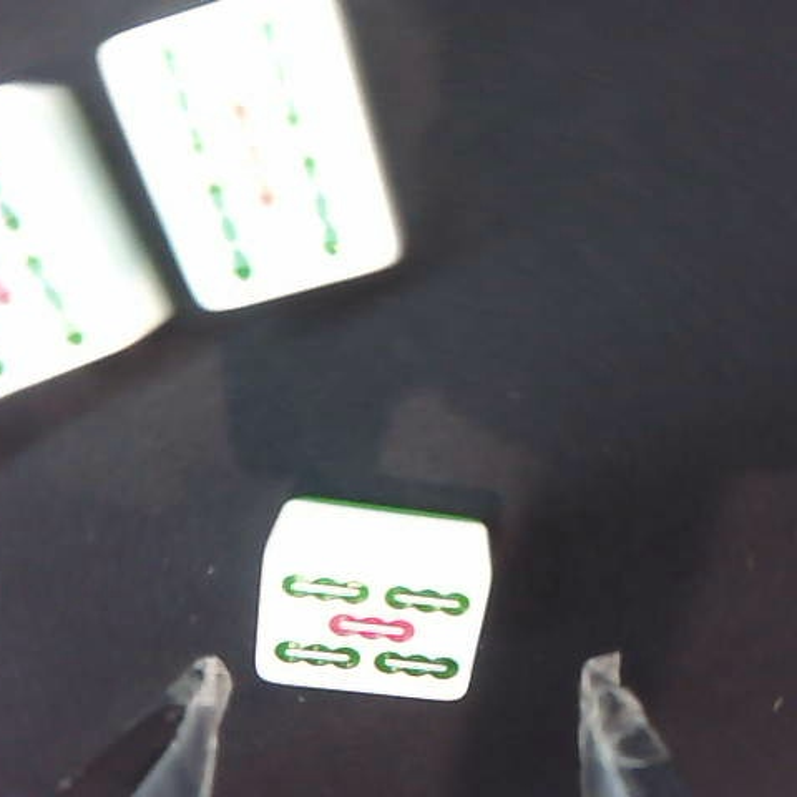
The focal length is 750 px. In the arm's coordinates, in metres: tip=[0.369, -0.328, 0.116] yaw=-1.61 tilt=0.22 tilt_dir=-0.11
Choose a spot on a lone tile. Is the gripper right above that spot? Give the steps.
Lone tile: pixel (376, 598)
Going straight down, the gripper lands at: (421, 480)
Gap right in the image ≈ -0.007 m
Gap up in the image ≈ -0.016 m
Image right, in the arm's axes = (cos(yaw), sin(yaw)) = (cos(-1.61), sin(-1.61)) = (-0.039, -0.999)
Image up, in the arm's axes = (-sin(yaw), cos(yaw)) = (0.999, -0.039)
Move = gap right × image right + gap up × image up = -0.007 × (-0.039, -0.999) + (-0.016) × (0.999, -0.039) = (-0.016, 0.008) m
Goal = tip + move = (0.369, -0.328) + (-0.016, 0.008) = (0.353, -0.320) m
Distance to move = √((-0.016)² + 0.008²) = 0.018 m
Lined up (within 0.02 m)? 0.018 < 0.02, so yes
